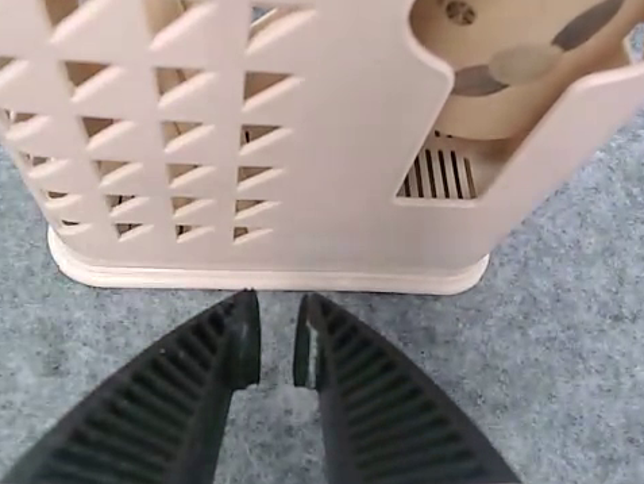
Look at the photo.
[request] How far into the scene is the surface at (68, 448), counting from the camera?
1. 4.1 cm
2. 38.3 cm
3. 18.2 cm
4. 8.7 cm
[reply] 4.
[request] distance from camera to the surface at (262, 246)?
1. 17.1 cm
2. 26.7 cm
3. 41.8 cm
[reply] 1.
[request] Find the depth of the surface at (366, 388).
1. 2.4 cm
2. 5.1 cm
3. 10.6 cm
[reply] 3.
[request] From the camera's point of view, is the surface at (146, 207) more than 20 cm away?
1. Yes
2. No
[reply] 2.
